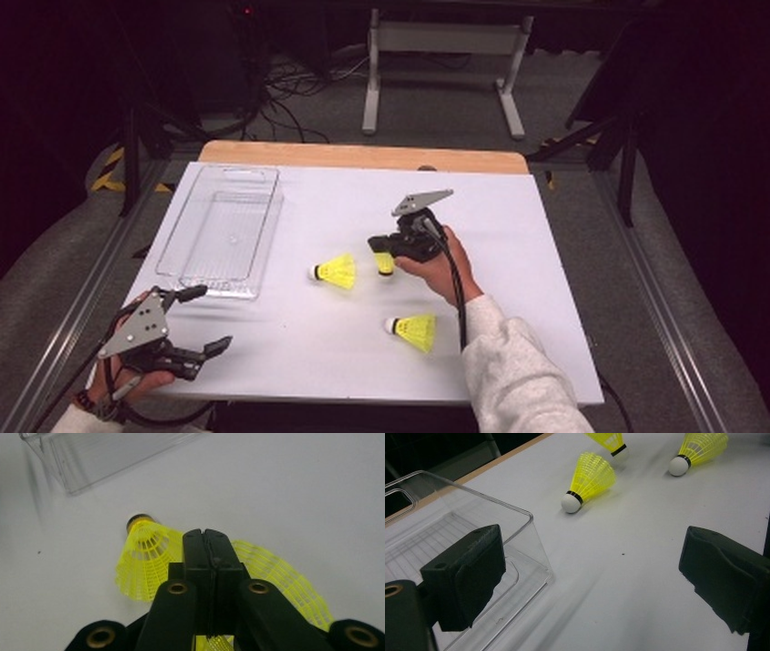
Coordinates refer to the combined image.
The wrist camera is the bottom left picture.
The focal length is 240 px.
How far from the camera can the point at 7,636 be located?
0.621 ft

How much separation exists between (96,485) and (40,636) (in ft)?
0.552

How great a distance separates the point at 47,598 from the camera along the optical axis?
0.669ft

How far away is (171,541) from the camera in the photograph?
20.5 centimetres

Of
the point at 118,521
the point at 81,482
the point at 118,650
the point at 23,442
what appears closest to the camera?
the point at 118,650

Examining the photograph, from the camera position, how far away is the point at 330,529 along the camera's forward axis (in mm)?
210

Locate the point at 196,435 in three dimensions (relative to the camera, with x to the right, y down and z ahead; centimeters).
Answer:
(0.5, -13.7, 30.5)

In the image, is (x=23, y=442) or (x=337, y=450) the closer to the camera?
(x=337, y=450)

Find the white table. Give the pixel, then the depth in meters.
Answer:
(307, 484), 0.241 meters

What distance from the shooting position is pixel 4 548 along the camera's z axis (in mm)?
240

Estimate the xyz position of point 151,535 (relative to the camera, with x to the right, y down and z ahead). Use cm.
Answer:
(-3.6, -0.6, 20.4)

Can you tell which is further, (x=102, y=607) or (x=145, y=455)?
(x=145, y=455)

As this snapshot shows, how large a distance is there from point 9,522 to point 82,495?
86 mm

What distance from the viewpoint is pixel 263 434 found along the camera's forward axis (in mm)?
290

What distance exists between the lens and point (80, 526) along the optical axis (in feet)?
0.802

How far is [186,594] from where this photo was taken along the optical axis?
0.071m

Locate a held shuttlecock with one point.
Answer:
(281, 581)

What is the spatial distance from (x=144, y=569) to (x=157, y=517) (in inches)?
2.39

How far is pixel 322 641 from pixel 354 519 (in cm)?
19.9
